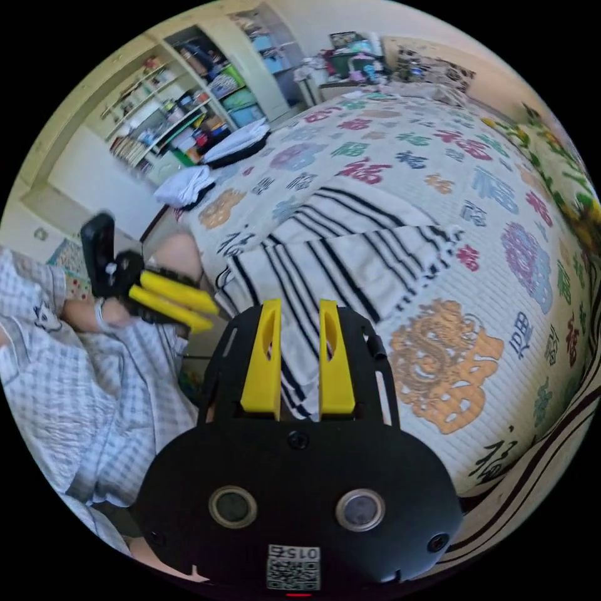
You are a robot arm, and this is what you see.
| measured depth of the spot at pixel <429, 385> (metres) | 0.191 |
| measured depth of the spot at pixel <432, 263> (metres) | 0.234 |
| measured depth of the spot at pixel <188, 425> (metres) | 0.220 |
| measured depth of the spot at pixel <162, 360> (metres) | 0.296 |
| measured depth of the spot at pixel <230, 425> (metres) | 0.047 |
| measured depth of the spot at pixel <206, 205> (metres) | 0.548 |
